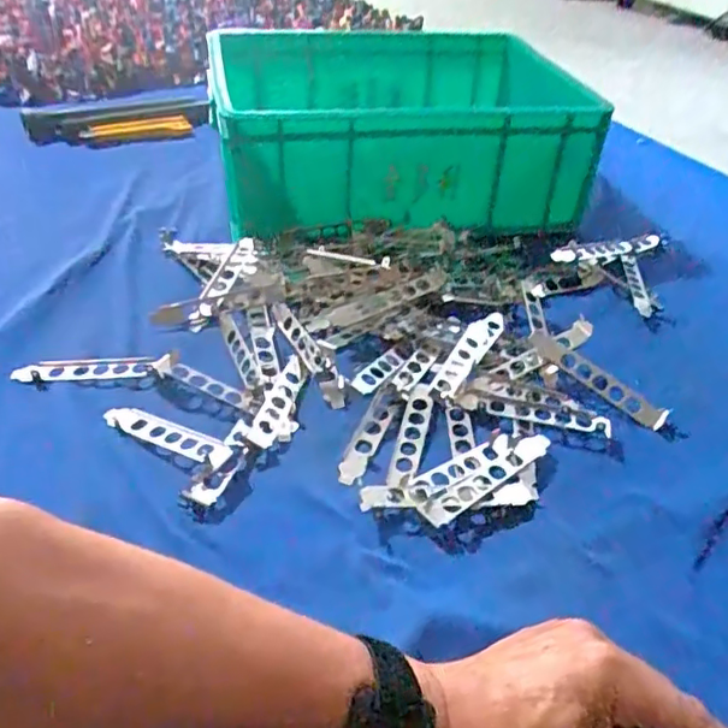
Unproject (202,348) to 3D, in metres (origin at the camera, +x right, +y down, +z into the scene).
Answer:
(-0.142, -0.014, 0.604)

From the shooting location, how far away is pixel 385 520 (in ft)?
1.437

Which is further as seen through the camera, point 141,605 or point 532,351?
point 532,351

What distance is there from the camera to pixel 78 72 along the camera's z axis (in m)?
1.075

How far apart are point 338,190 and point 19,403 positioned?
0.361 m

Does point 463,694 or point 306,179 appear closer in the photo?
point 463,694

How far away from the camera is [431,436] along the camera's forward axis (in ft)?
1.675

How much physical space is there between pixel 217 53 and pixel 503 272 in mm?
451

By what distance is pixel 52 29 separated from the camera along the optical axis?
123.0 centimetres

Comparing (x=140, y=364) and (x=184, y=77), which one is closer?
(x=140, y=364)

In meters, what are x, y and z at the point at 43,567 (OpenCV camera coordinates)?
(-0.101, 0.064, 0.218)

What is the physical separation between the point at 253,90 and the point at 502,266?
0.431m

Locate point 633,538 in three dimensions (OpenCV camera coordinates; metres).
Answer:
(0.177, 0.115, 0.442)

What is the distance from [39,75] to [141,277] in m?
0.628

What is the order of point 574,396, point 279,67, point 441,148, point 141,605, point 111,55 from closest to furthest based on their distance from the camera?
point 141,605
point 574,396
point 441,148
point 279,67
point 111,55

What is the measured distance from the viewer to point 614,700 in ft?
0.940

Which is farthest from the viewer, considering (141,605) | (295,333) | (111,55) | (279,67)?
(111,55)

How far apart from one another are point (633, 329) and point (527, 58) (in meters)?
0.486

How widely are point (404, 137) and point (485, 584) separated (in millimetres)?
440

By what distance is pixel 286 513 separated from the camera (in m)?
0.446

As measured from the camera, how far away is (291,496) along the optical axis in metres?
0.456

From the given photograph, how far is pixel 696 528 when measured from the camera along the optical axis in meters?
0.448

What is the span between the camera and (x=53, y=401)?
539mm
